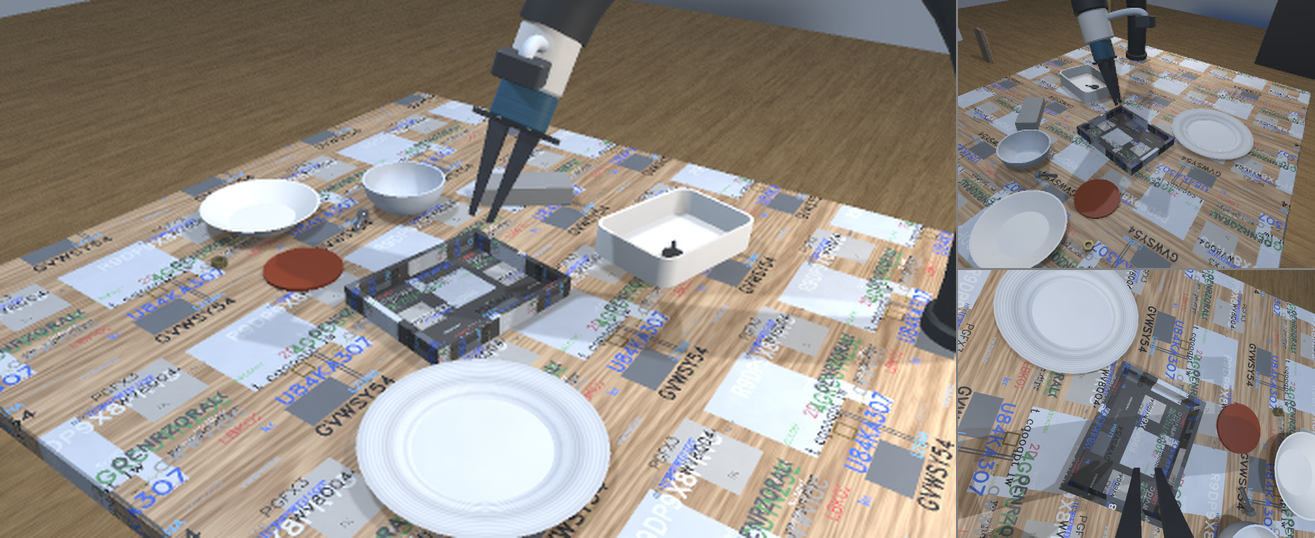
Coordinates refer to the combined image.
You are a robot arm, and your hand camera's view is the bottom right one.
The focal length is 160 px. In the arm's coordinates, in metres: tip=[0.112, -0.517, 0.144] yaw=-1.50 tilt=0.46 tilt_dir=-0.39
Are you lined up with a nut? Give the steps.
Nut: at (1278, 412)
Going straight down, the gripper lands at: (1131, 456)
Error right in the image ≈ 0.292 m
Error up in the image ≈ 0.076 m
Image right, in the arm's axes = (cos(yaw), sin(yaw)) = (cos(-1.50), sin(-1.50)) = (0.071, -0.997)
Image up, in the arm's axes = (-sin(yaw), cos(yaw)) = (0.997, 0.071)
Move = error right · image right + error up · image up = 0.292 · (0.071, -0.997) + 0.076 · (0.997, 0.071) = (0.097, -0.286) m
Goal = tip + move = (0.112, -0.517) + (0.097, -0.286) = (0.209, -0.803) m
Length of the move = √(0.097² + (-0.286)²) = 0.302 m
Lined up (within 0.02 m)? 0.302 ≥ 0.02, so no
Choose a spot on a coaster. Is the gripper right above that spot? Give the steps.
Coaster: at (1238, 428)
Going straight down, the gripper lands at: (1131, 456)
Error right in the image ≈ 0.201 m
Error up in the image ≈ 0.043 m
Image right, in the arm's axes = (cos(yaw), sin(yaw)) = (cos(-1.50), sin(-1.50)) = (0.071, -0.997)
Image up, in the arm's axes = (-sin(yaw), cos(yaw)) = (0.997, 0.071)
Move = error right · image right + error up · image up = 0.201 · (0.071, -0.997) + 0.043 · (0.997, 0.071) = (0.057, -0.197) m
Goal = tip + move = (0.112, -0.517) + (0.057, -0.197) = (0.169, -0.714) m
Length of the move = √(0.057² + (-0.197)²) = 0.205 m
Lined up (within 0.02 m)? 0.205 ≥ 0.02, so no
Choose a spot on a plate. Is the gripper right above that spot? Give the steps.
Plate: at (1066, 317)
Going straight down, the gripper lands at: (1131, 456)
Error right in the image ≈ -0.110 m
Error up in the image ≈ 0.220 m
Image right, in the arm's axes = (cos(yaw), sin(yaw)) = (cos(-1.50), sin(-1.50)) = (0.071, -0.997)
Image up, in the arm's axes = (-sin(yaw), cos(yaw)) = (0.997, 0.071)
Move = error right · image right + error up · image up = -0.110 · (0.071, -0.997) + 0.220 · (0.997, 0.071) = (0.212, 0.125) m
Goal = tip + move = (0.112, -0.517) + (0.212, 0.125) = (0.324, -0.392) m
Length of the move = √(0.212² + 0.125²) = 0.246 m
Lined up (within 0.02 m)? 0.246 ≥ 0.02, so no
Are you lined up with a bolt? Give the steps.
Bolt: at (1248, 507)
Going straight down, the gripper lands at: (1131, 456)
Error right in the image ≈ 0.197 m
Error up in the image ≈ -0.087 m
Image right, in the arm's axes = (cos(yaw), sin(yaw)) = (cos(-1.50), sin(-1.50)) = (0.071, -0.997)
Image up, in the arm's axes = (-sin(yaw), cos(yaw)) = (0.997, 0.071)
Move = error right · image right + error up · image up = 0.197 · (0.071, -0.997) + (-0.087) · (0.997, 0.071) = (-0.073, -0.203) m
Goal = tip + move = (0.112, -0.517) + (-0.073, -0.203) = (0.039, -0.720) m
Length of the move = √((-0.073)² + (-0.203)²) = 0.216 m
Lined up (within 0.02 m)? 0.216 ≥ 0.02, so no
